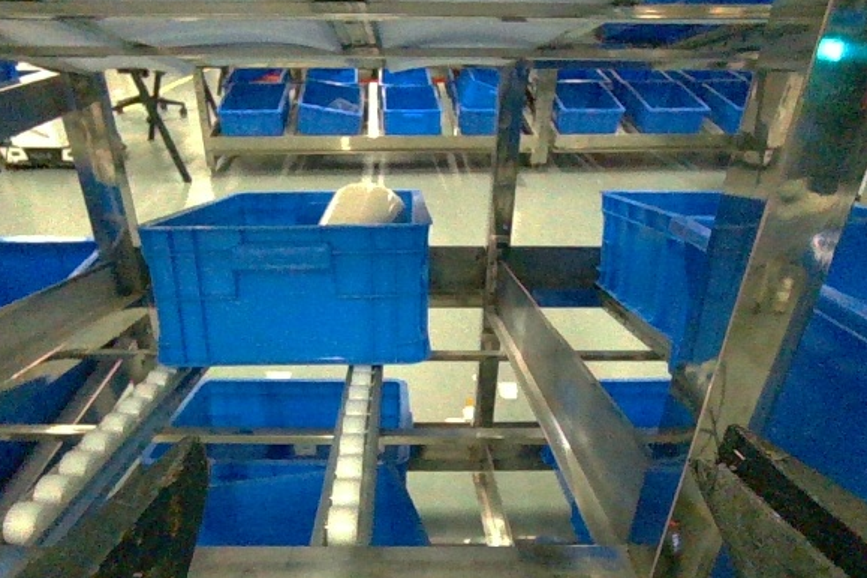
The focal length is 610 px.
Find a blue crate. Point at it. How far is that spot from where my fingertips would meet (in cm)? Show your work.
Where the fingertips would meet: at (467, 457), depth ≈ 10.0 cm
Blue crate: at (258, 285), depth ≈ 65.7 cm
Forward = object depth − fingertip depth = 65.7 − 10.0 = 55.7 cm
Right of the fingertips ≈ -17.9 cm
Down from the fingertips ≈ -6.2 cm
Total distance = √(forward² + right² + down²) = √(55.7² + (-17.9)² + (-6.2)²) = 58.8 cm
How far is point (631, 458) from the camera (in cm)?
45.2
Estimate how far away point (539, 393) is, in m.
0.74
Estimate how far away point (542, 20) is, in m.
0.48
